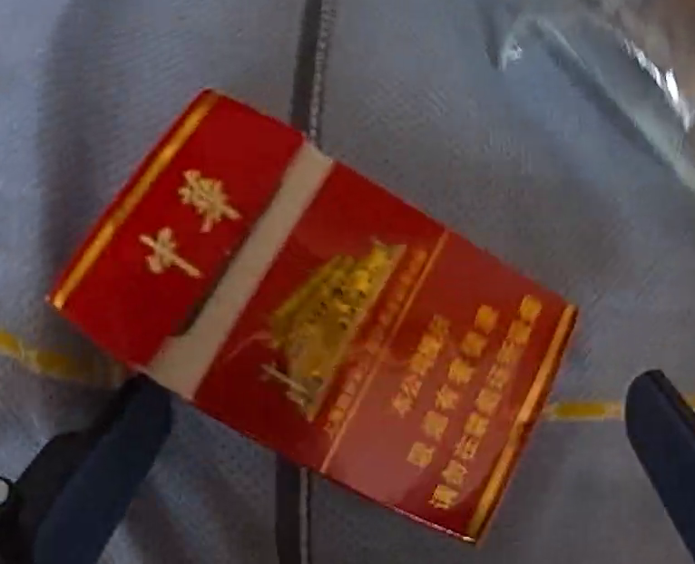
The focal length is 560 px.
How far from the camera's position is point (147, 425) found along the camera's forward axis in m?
0.097

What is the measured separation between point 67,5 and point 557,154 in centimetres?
13.9

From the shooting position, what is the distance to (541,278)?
5.21 inches

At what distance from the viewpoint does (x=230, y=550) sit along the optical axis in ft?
0.345

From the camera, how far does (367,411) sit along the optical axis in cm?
9.6

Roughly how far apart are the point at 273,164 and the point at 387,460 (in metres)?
0.057

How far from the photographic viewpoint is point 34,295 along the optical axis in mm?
106

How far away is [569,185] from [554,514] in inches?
3.40

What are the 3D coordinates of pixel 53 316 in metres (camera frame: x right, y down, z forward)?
(-0.062, 0.009, 0.107)

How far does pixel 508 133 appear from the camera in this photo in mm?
139

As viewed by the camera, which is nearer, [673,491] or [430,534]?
[673,491]

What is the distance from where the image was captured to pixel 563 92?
0.480 ft

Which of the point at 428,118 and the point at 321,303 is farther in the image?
the point at 428,118

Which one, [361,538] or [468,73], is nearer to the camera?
[361,538]

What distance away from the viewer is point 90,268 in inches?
3.53

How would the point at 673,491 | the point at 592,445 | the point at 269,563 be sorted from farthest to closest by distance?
the point at 592,445 > the point at 269,563 > the point at 673,491

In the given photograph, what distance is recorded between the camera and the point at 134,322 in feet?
0.295

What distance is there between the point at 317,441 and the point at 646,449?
0.210 feet

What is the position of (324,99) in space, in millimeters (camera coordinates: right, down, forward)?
(-6, -44, 130)

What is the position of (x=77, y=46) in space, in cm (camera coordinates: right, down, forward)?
(-6.9, -5.6, 11.8)

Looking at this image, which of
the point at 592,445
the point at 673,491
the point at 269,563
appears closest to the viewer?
the point at 673,491

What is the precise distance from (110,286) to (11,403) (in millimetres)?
42

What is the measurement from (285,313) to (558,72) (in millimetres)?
111
